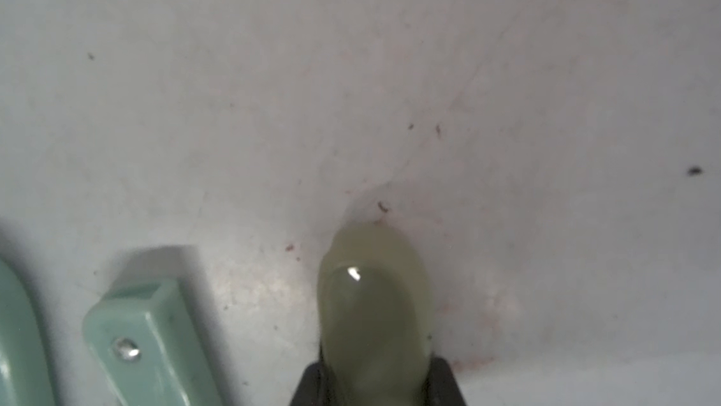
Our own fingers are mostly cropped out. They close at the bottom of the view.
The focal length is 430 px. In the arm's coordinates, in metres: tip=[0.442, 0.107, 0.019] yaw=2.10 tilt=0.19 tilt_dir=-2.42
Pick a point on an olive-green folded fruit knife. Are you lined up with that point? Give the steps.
Olive-green folded fruit knife: pixel (369, 290)
Where the gripper would land: (377, 386)
Error right in the picture ≈ -0.002 m
Error up in the picture ≈ 0.026 m
Picture right, in the arm's axes = (cos(yaw), sin(yaw)) = (cos(2.10), sin(2.10)) = (-0.505, 0.863)
Picture up, in the arm's axes = (-sin(yaw), cos(yaw)) = (-0.863, -0.505)
Move = error right × picture right + error up × picture up = -0.002 × (-0.505, 0.863) + 0.026 × (-0.863, -0.505) = (-0.021, -0.015) m
Goal = tip + move = (0.442, 0.107) + (-0.021, -0.015) = (0.421, 0.092) m
Length of the move = √((-0.021)² + (-0.015)²) = 0.026 m
Lined up (within 0.02 m)? 0.026 ≥ 0.02, so no
